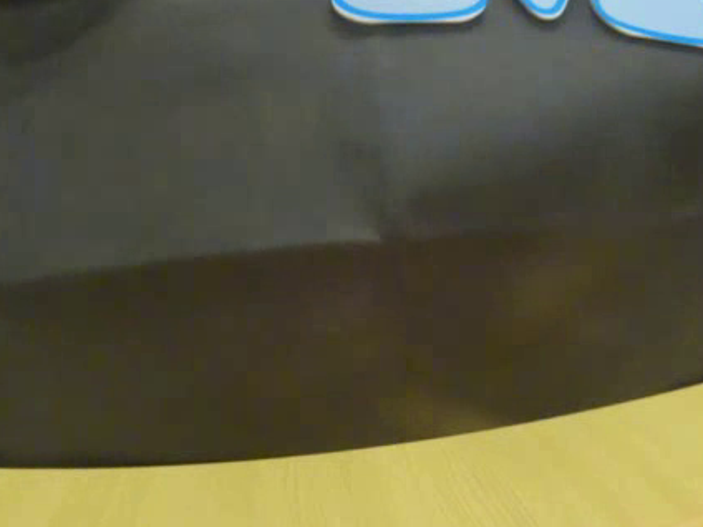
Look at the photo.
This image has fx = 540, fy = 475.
The z-distance from the camera to the spot at pixel (572, 265) is 40 cm.
The camera sees the spot at pixel (100, 198) at a depth of 34 cm.
The segment joining the spot at pixel (370, 340) and the spot at pixel (572, 265) has a length of 18 cm.
The camera sees the spot at pixel (370, 340) at a depth of 39 cm.
In this image, the depth of the spot at pixel (407, 315) is roughly 39 cm.
